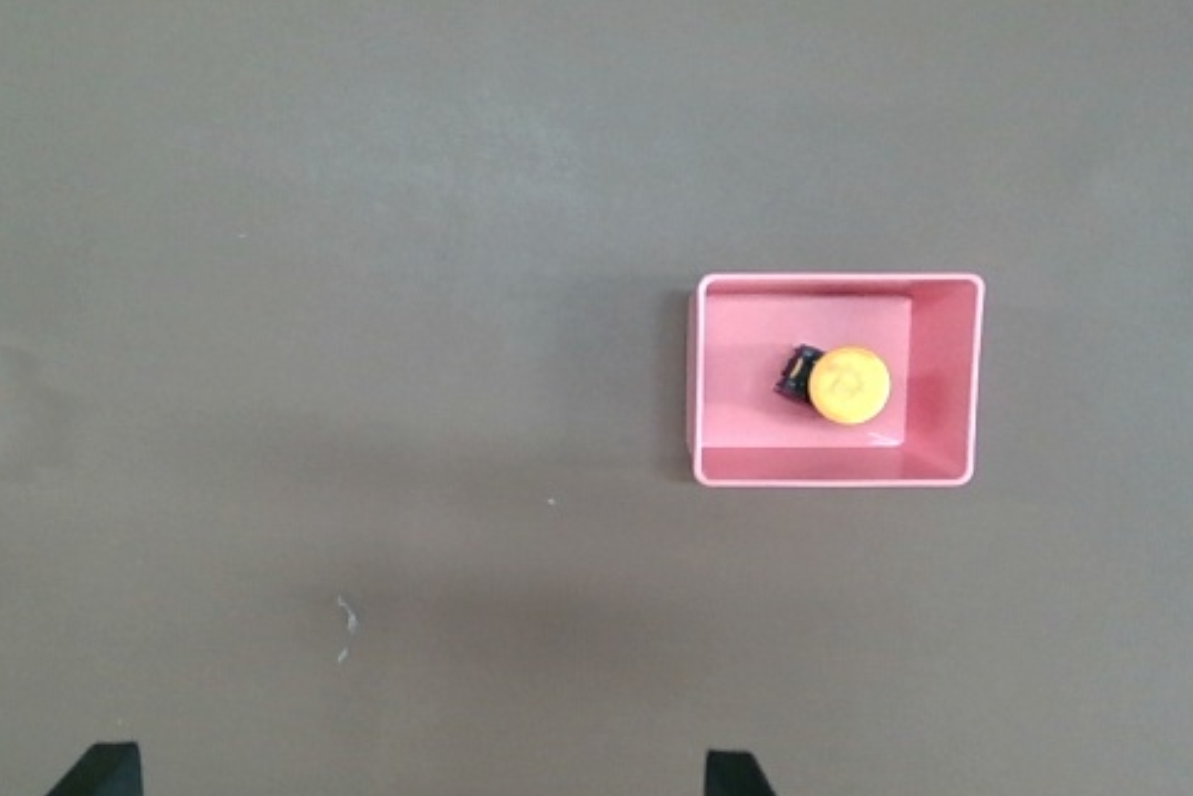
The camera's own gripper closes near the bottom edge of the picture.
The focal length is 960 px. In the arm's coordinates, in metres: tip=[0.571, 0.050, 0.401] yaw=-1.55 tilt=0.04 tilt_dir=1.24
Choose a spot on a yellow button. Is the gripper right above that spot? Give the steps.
Yellow button: pixel (848, 386)
Where the gripper would land: (495, 457)
Error right in the picture ≈ 0.179 m
Error up in the picture ≈ 0.044 m
Picture right, in the arm's axes = (cos(yaw), sin(yaw)) = (cos(-1.55), sin(-1.55)) = (0.021, -1.000)
Picture up, in the arm's axes = (-sin(yaw), cos(yaw)) = (1.000, 0.021)
Move = error right * picture right + error up * picture up = 0.179 * (0.021, -1.000) + 0.044 * (1.000, 0.021) = (0.048, -0.178) m
Target = tip + move = (0.571, 0.050) + (0.048, -0.178) = (0.619, -0.128) m
Length of the move = sqrt(0.048^2 + (-0.178)^2) = 0.184 m
Lined up (within 0.02 m)? 0.184 >= 0.02, so no
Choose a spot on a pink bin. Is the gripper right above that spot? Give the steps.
Pink bin: pixel (749, 436)
Where the gripper would land: (495, 457)
Error right in the picture ≈ 0.149 m
Error up in the picture ≈ 0.010 m
Picture right, in the arm's axes = (cos(yaw), sin(yaw)) = (cos(-1.55), sin(-1.55)) = (0.021, -1.000)
Picture up, in the arm's axes = (-sin(yaw), cos(yaw)) = (1.000, 0.021)
Move = error right * picture right + error up * picture up = 0.149 * (0.021, -1.000) + 0.010 * (1.000, 0.021) = (0.013, -0.149) m
Target = tip + move = (0.571, 0.050) + (0.013, -0.149) = (0.584, -0.099) m
Length of the move = sqrt(0.013^2 + (-0.149)^2) = 0.150 m
Lined up (within 0.02 m)? 0.150 >= 0.02, so no
